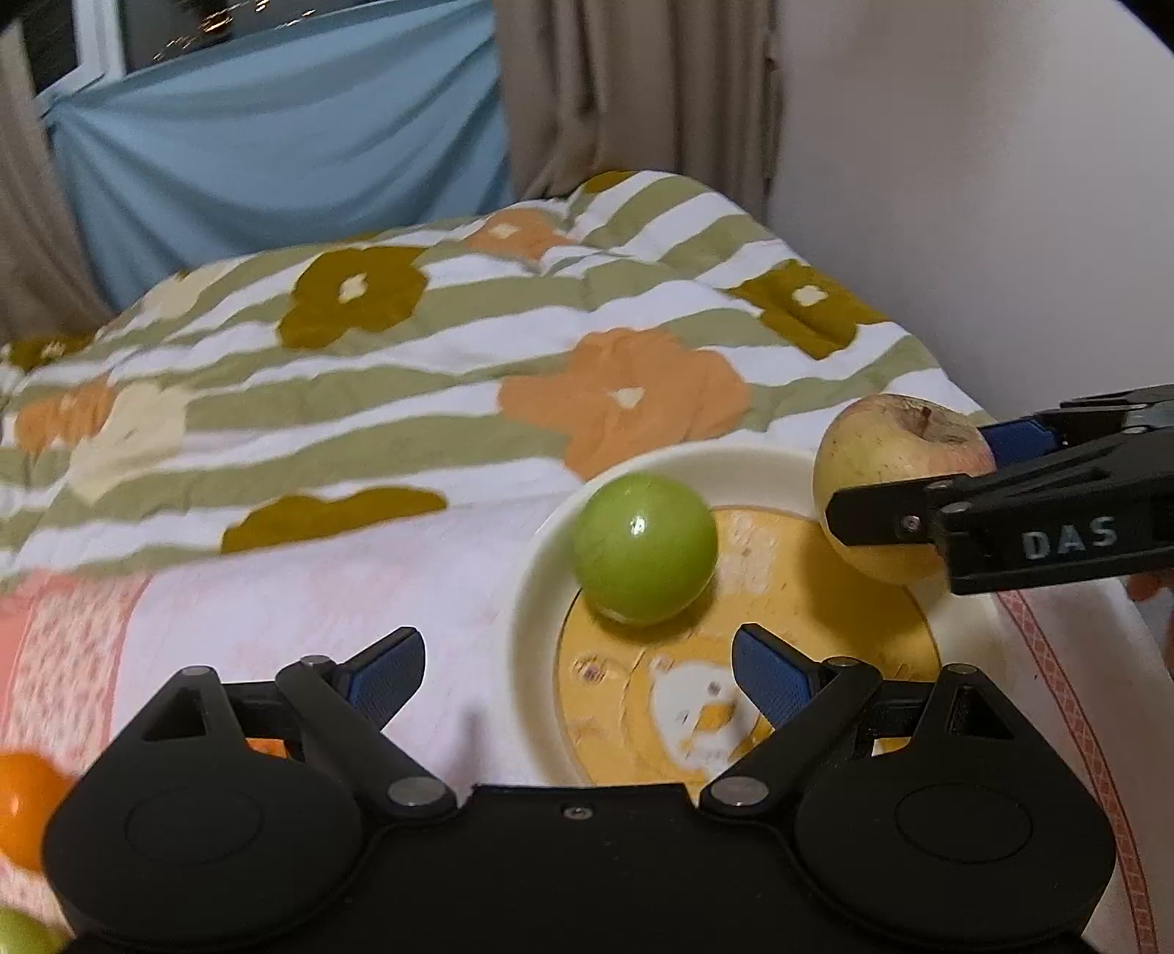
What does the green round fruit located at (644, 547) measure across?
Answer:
About 5.5 centimeters
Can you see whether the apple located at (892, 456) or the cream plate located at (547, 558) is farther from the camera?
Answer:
The cream plate
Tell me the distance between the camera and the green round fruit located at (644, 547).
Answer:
About 19.2 centimeters
